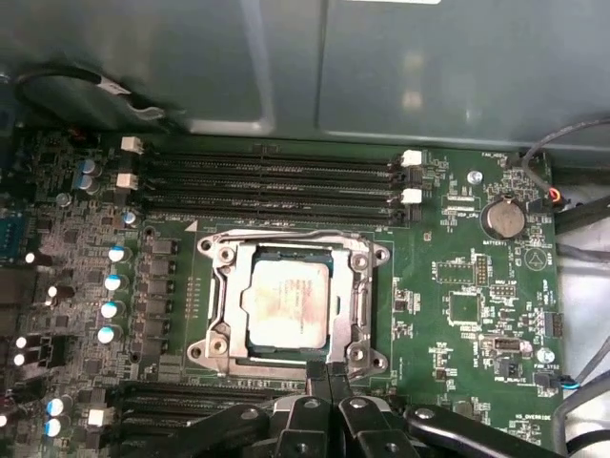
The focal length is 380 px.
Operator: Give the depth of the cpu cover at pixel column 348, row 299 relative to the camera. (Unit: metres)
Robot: ~0.193 metres
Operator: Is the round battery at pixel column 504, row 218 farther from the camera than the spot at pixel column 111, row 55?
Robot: yes
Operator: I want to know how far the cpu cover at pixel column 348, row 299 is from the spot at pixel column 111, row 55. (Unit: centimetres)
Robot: ~15.2 centimetres
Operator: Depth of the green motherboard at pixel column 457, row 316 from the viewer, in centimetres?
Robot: ~19.9 centimetres
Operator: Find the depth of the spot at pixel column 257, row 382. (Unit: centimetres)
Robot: ~19.2 centimetres
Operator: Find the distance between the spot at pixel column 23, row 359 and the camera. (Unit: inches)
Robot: ~7.2 inches
